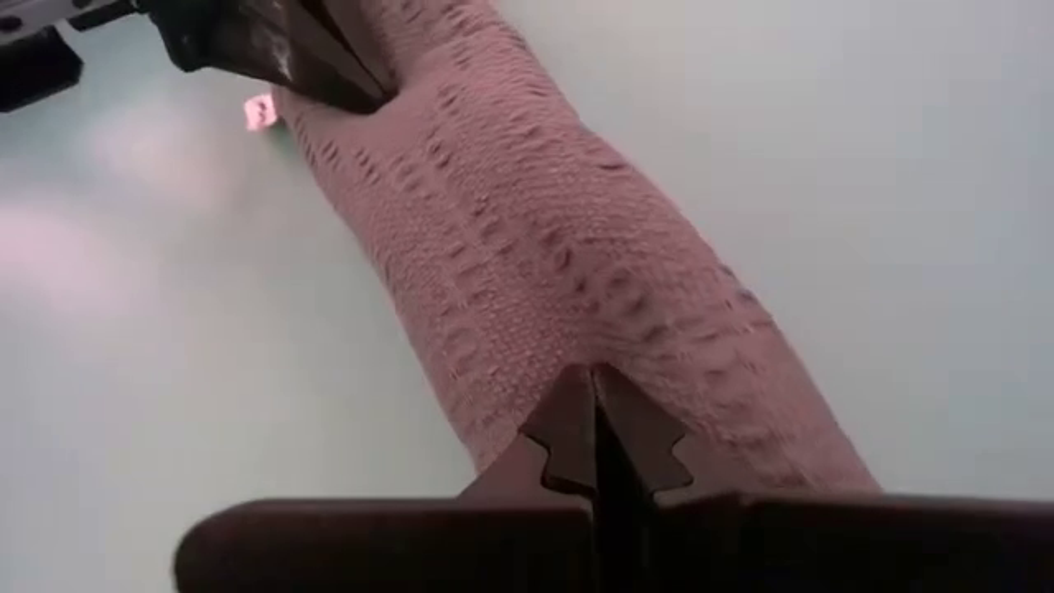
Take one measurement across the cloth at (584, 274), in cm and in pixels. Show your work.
Actual size ≈ 7.8 cm
Opposite edges: (442, 400), (668, 201)
Apparent size = √((668 − 442)² + (400 − 201)²) = 301 px
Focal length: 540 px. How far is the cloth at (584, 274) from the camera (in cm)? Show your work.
Distance from the camera = focal length × actual size / apparent size = 540 × 7.8 / 301 = 14.0 cm
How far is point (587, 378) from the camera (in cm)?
9.8
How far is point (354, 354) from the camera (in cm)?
18.8
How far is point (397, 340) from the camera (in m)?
0.186
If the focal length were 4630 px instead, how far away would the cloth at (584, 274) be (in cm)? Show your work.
Distance from the camera = focal length × actual size / apparent size = 4630 × 7.8 / 301 = 120.0 cm
